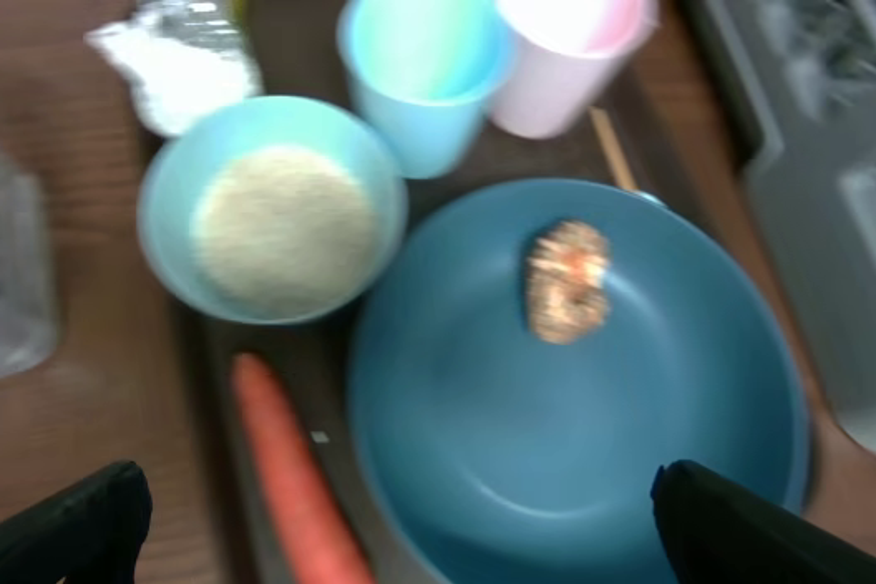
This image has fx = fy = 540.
Input: In the wrist view, how should the gripper be shifted to sit in line with the pink cup (centimeters)? Roughly is fine. Return JSON. Use signs: + is right and down.
Output: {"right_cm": 10, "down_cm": -7}
Input: Looking at the image, how far left or right of the fingertips is the blue plate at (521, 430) (centimeters)? Roughly is fine. Return JSON. Positive means right.
Output: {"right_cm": 6}
Input: how far do I still have to push forward to be even with the pink cup
(Unit: centimeters) Roughly is fine. Return JSON.
Output: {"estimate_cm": 26}
Input: Along the direction of approach, how far does the blue plate lie ahead of the tips (centimeters)? Roughly is fine. Return JSON.
Output: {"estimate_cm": 14}
